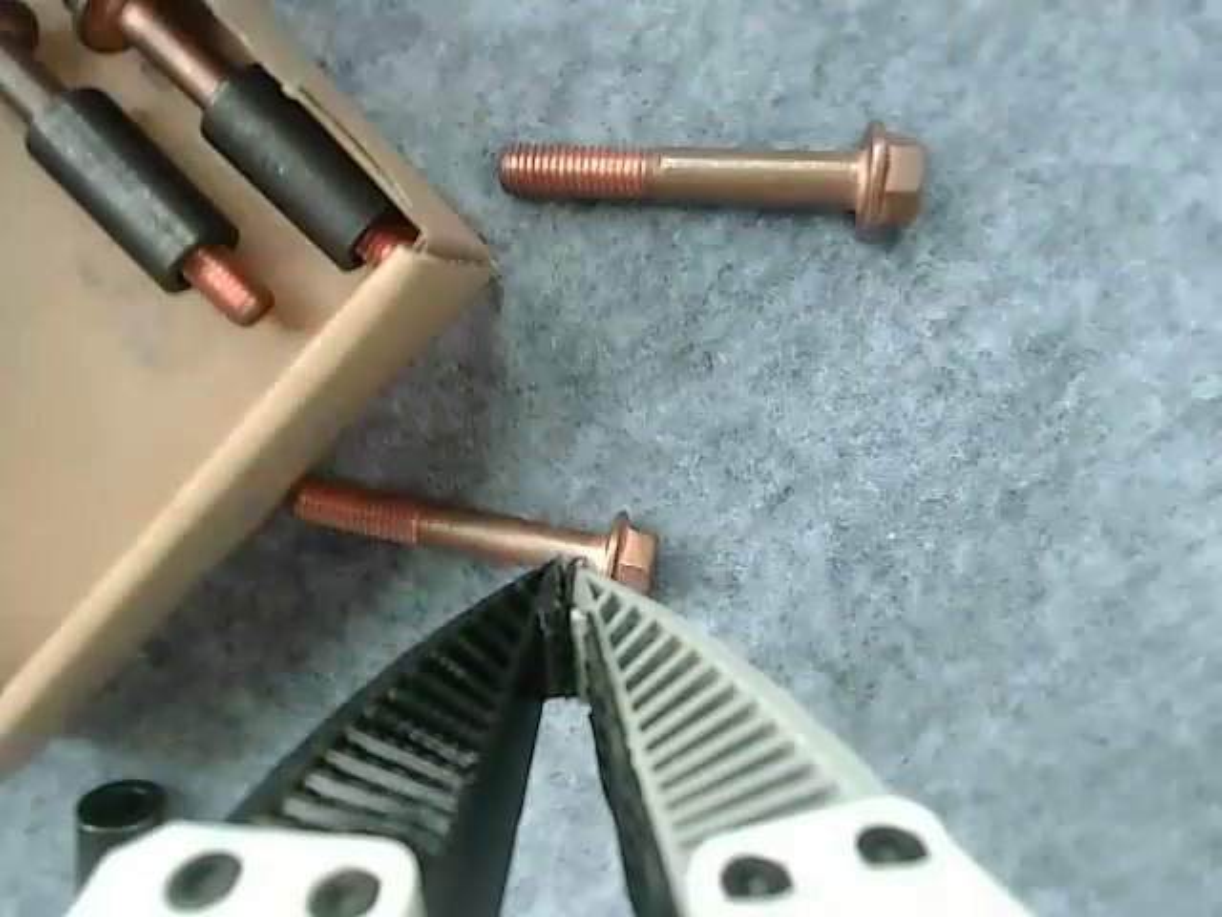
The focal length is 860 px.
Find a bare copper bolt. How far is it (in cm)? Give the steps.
Pixel: (621, 554)
Edges: (301, 485), (653, 557)
Size in pixels = √((653 − 301)² + (557 − 485)²) = 359 px
Real size ≈ 7.4 cm
Distance from the camera = focal length × real size ÷ size in pixels = 860 × 7.4 ÷ 359 = 17.7 cm
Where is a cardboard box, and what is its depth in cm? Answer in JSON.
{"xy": [159, 421], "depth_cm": 17.8}
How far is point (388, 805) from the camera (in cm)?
8.4
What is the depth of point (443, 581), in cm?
18.4
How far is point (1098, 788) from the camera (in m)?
0.183
